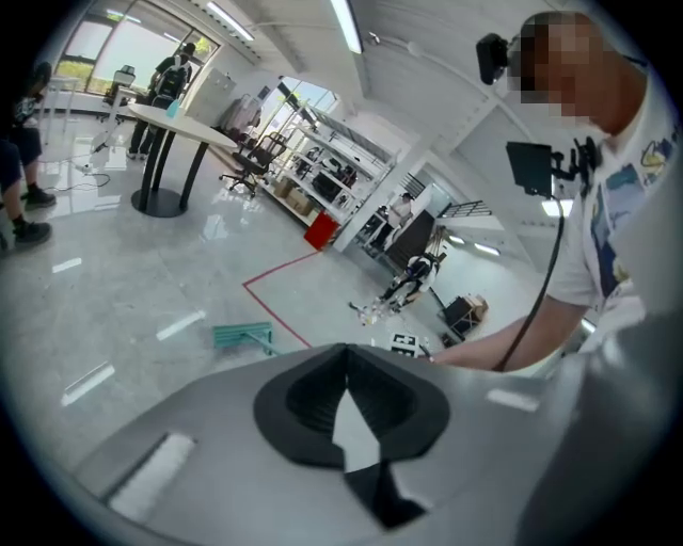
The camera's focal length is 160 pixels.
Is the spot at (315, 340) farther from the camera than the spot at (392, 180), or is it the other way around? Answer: the spot at (392, 180)
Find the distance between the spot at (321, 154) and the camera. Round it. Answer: 2.4 metres
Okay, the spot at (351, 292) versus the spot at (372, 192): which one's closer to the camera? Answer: the spot at (351, 292)
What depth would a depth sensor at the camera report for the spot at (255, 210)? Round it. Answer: 1.8 metres
